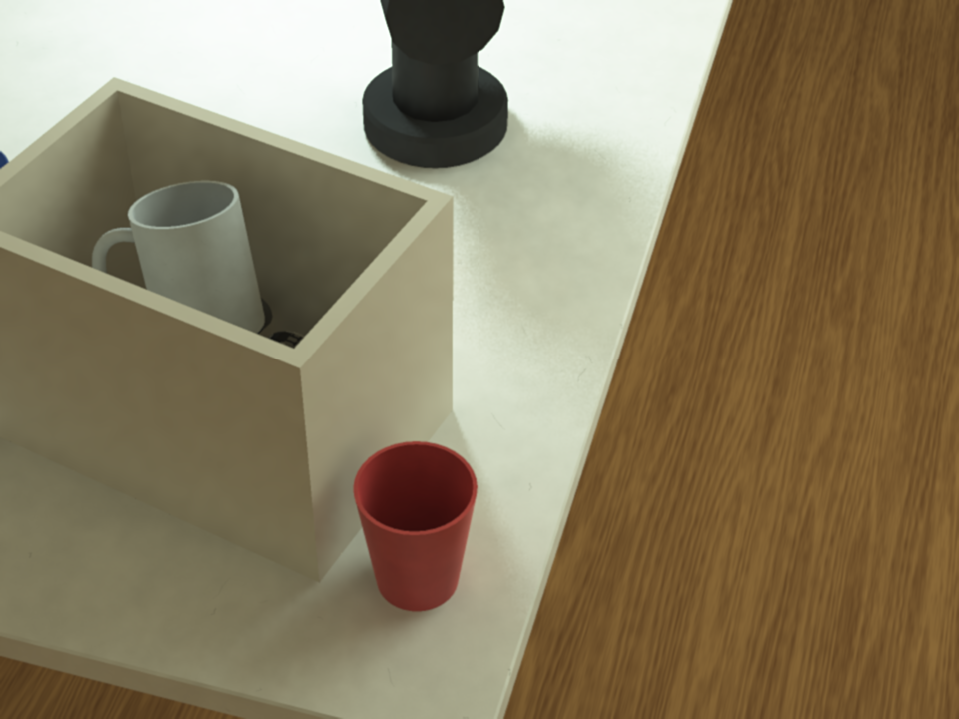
Q: Which is the closer of the two, the cup seen at (416, 503) or the spot at (413, 66)?
[A] the spot at (413, 66) [B] the cup seen at (416, 503)
A: [B]
Q: How far into the scene is the mug seen at (193, 251), counting from the camera?
[A] 1.16 metres [B] 6.27 metres [C] 3.58 metres [D] 2.04 metres
A: [A]
Q: Is the spot at (564, 159) nearer than 1 metre to the camera or not?
[A] No [B] Yes
A: [A]
Q: How far off is the spot at (174, 343) from whoever took this picture?
[A] 1.10 metres [B] 0.58 metres [C] 0.16 metres [D] 0.31 metres
A: [A]
Q: I'd like to know how much farther the spot at (454, 74) is than the spot at (133, 131) from where the camera is.
[A] 0.23 metres [B] 0.15 metres [C] 0.06 metres [D] 0.10 metres
A: [A]
Q: What's the camera depth reading for the spot at (583, 502)?
[A] 3.15 metres [B] 2.22 metres
A: [B]
Q: what is distance of the spot at (280, 472) to the camera
[A] 0.70 metres [B] 1.13 metres
A: [B]
